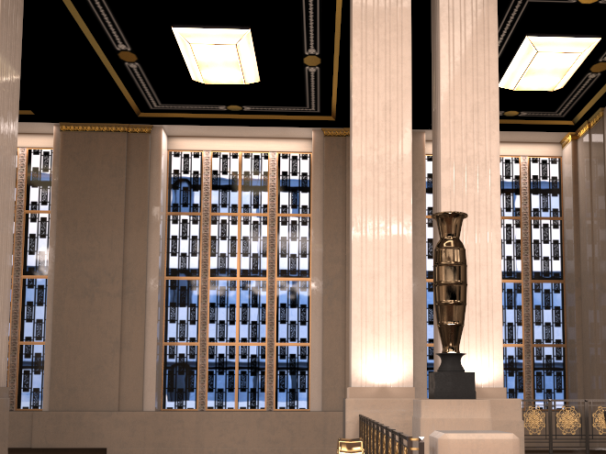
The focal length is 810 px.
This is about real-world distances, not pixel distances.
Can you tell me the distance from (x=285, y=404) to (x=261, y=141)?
5.45 m

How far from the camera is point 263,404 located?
52.9 feet

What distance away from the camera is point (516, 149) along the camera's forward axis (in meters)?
17.1

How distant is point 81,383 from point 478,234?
30.9 ft

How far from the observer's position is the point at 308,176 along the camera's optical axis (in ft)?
56.0

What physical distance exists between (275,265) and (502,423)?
8.69 meters

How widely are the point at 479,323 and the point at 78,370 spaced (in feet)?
30.5

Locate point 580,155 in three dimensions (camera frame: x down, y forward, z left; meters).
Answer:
(-1.44, 16.17, -5.59)

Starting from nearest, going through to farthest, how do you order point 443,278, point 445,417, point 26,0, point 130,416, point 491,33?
point 445,417, point 443,278, point 491,33, point 26,0, point 130,416

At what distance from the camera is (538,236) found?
16726mm

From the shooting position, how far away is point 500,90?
1478cm

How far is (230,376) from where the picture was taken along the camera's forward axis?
1625 centimetres

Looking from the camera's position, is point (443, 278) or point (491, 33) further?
point (491, 33)

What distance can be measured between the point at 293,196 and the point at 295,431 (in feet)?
16.0

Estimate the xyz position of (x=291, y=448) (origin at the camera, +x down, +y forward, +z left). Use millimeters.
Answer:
(4161, 14953, 227)

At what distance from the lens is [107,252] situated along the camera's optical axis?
16146 millimetres

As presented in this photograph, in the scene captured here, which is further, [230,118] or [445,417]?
[230,118]

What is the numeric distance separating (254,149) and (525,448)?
991cm

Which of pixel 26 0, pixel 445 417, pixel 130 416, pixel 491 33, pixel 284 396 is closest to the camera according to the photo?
pixel 445 417

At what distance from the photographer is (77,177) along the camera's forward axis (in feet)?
54.0

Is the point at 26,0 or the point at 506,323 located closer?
the point at 26,0

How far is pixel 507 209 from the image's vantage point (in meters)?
16.9

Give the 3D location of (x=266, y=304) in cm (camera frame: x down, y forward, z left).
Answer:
(160, 1653, 74)
